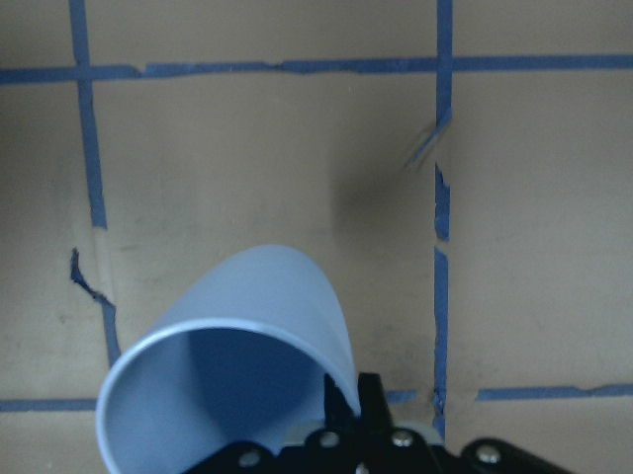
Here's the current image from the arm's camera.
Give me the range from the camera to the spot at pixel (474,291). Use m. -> 0.324 m
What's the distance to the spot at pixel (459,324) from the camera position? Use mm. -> 329 mm
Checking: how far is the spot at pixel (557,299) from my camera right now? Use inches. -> 12.8 in
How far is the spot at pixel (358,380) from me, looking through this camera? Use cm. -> 15.2 cm
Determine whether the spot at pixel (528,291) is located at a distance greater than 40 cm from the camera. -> no
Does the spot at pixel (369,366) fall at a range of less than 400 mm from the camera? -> yes
